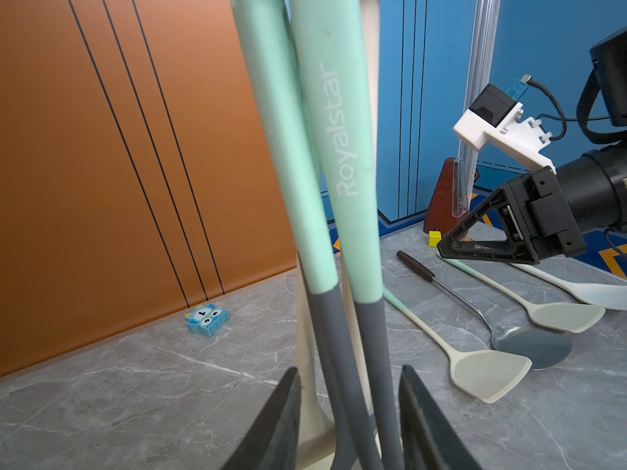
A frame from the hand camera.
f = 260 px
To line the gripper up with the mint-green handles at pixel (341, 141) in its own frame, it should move 0.003 m to the left and 0.076 m up.
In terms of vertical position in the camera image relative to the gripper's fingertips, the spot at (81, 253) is further up.
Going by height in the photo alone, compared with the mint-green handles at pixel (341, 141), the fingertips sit lower.
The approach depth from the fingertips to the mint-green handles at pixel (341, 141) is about 0.011 m.
